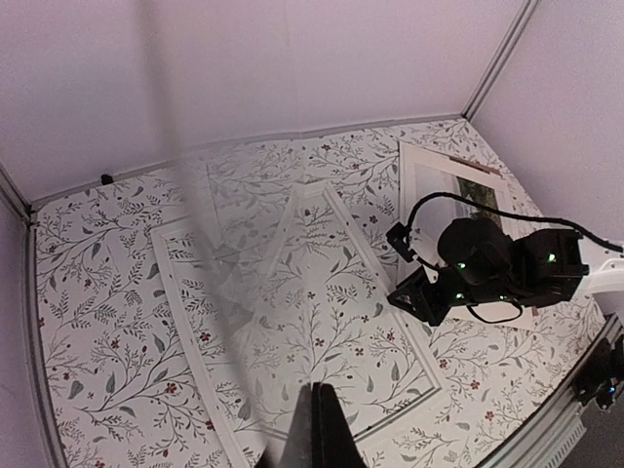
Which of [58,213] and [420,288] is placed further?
[58,213]

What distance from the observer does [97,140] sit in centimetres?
49.7

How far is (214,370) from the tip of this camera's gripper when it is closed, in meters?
0.382

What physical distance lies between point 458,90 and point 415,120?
0.173 metres

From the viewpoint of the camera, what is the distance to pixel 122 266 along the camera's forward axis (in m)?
0.473

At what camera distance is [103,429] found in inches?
13.37

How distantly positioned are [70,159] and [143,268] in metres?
0.260

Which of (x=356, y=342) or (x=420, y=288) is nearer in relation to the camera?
(x=420, y=288)

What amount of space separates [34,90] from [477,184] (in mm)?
908

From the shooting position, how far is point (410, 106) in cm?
79.8

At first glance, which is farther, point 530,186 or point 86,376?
point 530,186

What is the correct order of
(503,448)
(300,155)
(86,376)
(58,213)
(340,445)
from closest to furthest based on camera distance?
(340,445), (86,376), (503,448), (58,213), (300,155)

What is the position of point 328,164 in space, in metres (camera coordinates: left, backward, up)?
(-0.039, -0.666, 0.132)

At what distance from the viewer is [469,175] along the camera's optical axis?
0.737 metres

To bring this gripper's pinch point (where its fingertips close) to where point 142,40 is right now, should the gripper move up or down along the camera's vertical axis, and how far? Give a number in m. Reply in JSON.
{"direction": "up", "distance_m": 0.332}

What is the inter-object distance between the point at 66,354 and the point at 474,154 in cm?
97.3

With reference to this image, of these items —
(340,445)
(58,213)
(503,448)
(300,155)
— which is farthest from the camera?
(300,155)

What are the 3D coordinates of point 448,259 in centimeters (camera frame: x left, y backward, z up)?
(-15.4, -34.3, -3.4)

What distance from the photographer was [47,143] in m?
0.440

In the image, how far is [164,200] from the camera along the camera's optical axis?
0.552m

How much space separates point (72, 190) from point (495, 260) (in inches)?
27.56

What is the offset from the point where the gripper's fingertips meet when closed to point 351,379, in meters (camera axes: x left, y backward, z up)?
(-0.062, -0.354, -0.167)

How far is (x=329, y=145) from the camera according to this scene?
0.698m

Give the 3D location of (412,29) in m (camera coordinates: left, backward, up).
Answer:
(-0.216, -0.583, 0.414)

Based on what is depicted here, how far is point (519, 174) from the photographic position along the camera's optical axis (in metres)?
0.809

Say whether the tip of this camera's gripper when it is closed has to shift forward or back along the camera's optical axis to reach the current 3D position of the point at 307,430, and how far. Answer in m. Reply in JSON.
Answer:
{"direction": "back", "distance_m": 0.024}

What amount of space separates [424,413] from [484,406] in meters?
0.118
